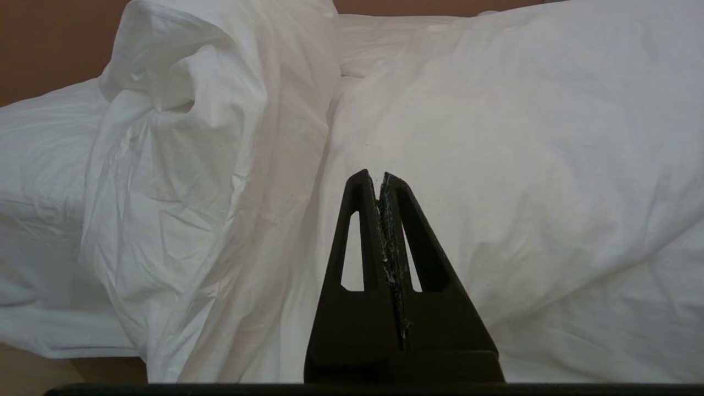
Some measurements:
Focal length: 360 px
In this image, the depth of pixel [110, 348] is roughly 20.8 inches.
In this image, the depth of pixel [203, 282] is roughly 9.9 inches.
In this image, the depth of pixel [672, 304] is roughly 14.1 inches.
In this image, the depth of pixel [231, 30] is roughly 10.2 inches.
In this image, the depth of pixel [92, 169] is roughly 14.5 inches.
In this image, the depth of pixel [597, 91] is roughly 15.7 inches.
